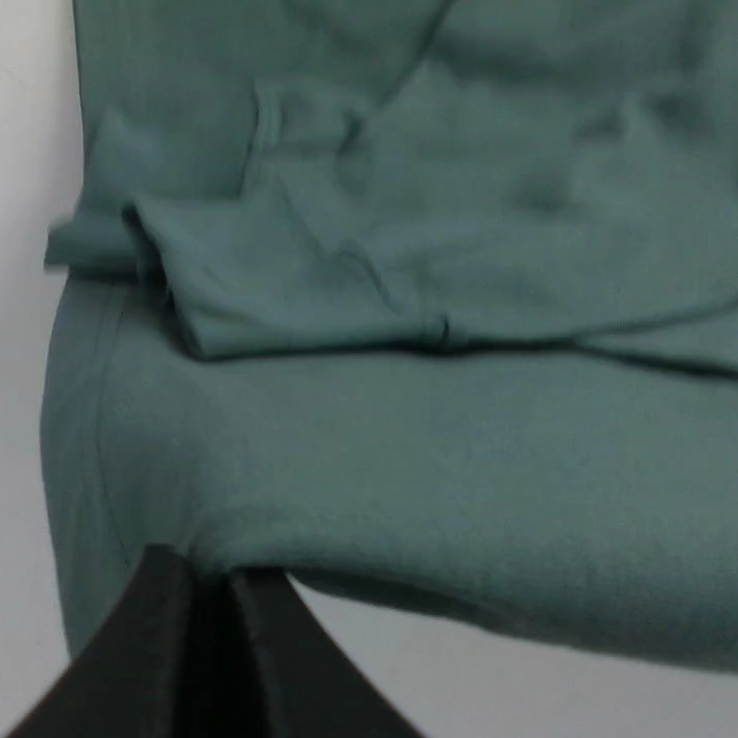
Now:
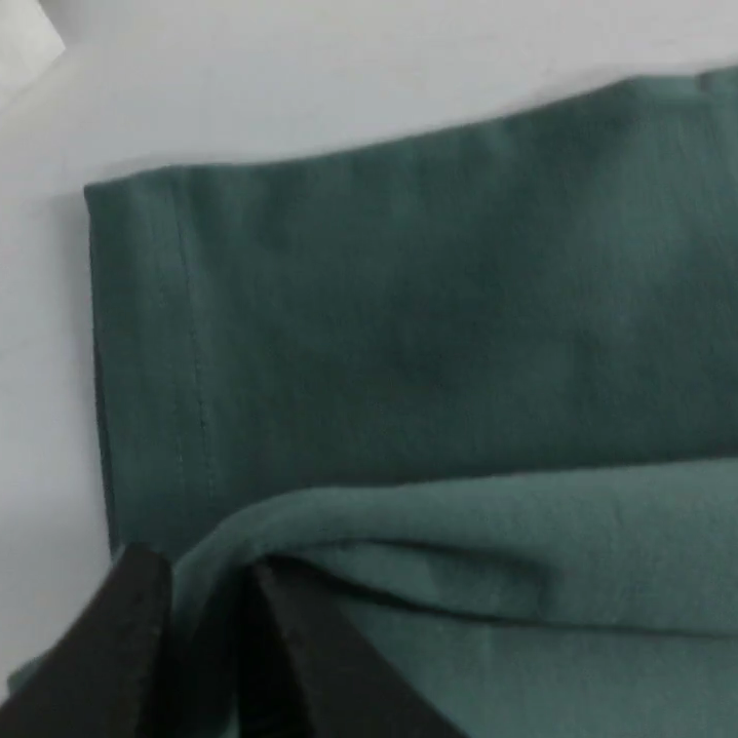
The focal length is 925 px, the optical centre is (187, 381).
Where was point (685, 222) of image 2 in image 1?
out of view
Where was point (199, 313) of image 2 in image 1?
out of view
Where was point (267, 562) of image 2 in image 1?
on the gripper
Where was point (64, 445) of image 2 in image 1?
out of view
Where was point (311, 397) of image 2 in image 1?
out of view
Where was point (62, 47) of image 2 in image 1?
out of view
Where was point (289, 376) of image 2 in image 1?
out of view
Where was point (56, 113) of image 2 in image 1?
out of view
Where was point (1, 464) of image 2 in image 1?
out of view
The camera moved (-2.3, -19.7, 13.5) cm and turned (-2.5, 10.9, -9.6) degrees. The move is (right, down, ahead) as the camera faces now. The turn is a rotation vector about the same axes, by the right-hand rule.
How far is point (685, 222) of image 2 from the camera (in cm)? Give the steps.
In image 1: out of view, so can't triangulate
Estimated depth ≈ 18.4 cm
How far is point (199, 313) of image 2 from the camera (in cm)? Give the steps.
In image 1: out of view, so can't triangulate
Estimated depth ≈ 20.2 cm
